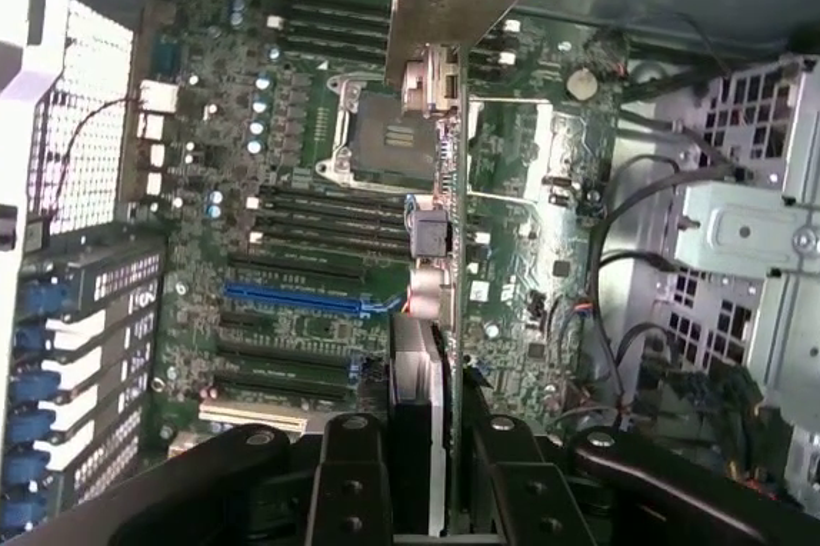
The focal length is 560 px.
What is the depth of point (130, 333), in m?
0.34
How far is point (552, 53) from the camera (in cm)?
36.9
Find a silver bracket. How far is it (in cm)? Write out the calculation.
Location: (740, 230)
Opposite edges: (751, 277), (767, 190)
Apparent size = √((767 − 751)² + (277 − 190)²) = 88 px
Real size ≈ 4.7 cm
Depth = focal length × real size ÷ apparent size = 560 × 4.7 ÷ 88 = 29.9 cm
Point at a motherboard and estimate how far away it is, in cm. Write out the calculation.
Location: (293, 166)
Opposite edges: (152, 206), (602, 209)
Apparent size = √((602 − 152)² + (209 − 206)²) = 450 px
Real size ≈ 29.6 cm
Depth = focal length × real size ÷ apparent size = 560 × 29.6 ÷ 450 = 36.8 cm
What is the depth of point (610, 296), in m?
0.40
